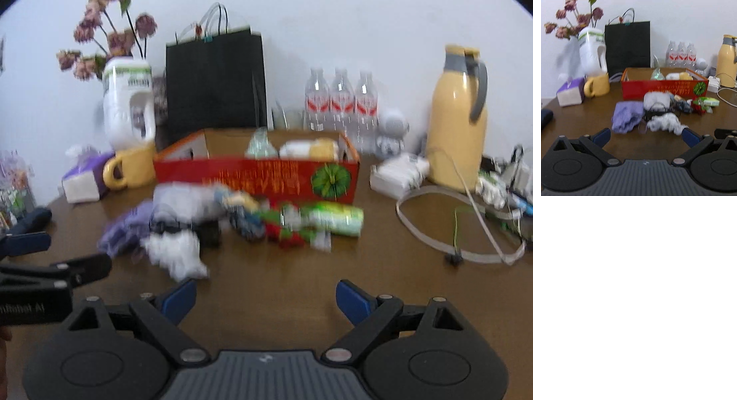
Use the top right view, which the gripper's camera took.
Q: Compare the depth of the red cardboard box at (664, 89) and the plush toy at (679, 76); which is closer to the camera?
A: The red cardboard box
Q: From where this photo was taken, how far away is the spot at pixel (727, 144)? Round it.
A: 6 cm
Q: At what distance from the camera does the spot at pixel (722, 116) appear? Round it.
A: 28 cm
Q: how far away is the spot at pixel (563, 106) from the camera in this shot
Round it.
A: 37 cm
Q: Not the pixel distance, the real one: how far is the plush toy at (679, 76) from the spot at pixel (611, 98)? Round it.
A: 33 cm
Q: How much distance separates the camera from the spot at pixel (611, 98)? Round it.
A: 41 cm
